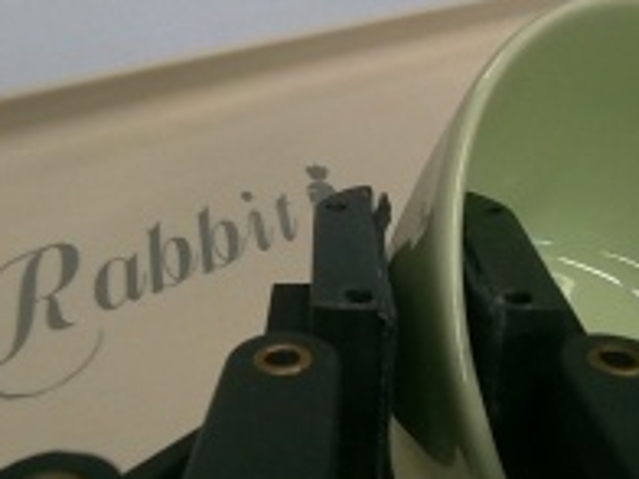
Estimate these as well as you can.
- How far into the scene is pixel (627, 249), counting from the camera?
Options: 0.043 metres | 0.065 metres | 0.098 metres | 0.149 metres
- 0.149 metres
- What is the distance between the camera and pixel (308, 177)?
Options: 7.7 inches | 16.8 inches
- 7.7 inches
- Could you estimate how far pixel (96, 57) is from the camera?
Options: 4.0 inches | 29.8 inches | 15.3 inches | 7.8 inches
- 7.8 inches
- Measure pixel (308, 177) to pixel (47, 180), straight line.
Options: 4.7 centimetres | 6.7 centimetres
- 6.7 centimetres
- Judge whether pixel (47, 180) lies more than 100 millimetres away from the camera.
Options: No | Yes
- Yes
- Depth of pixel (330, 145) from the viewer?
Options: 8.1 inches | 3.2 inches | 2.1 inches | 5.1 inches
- 8.1 inches
